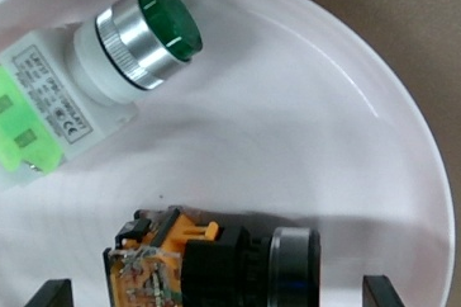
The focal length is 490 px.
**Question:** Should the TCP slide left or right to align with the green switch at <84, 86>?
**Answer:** Confirmed: left.

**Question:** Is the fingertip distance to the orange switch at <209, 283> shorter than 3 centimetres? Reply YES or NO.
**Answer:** YES

